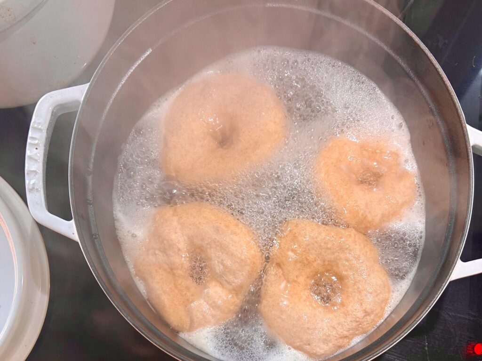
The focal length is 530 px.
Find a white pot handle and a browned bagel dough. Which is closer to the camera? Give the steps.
White pot handle: pixel (41, 151), depth ≈ 34.3 cm
Browned bagel dough: pixel (322, 287), depth ≈ 38.7 cm
Compare the depths: 34.3 < 38.7
Closer to the camera: white pot handle
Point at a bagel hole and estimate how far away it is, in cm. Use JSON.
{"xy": [326, 289], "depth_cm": 38.7}
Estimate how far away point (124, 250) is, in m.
0.403
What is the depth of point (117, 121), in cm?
39.9
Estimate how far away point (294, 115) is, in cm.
42.2
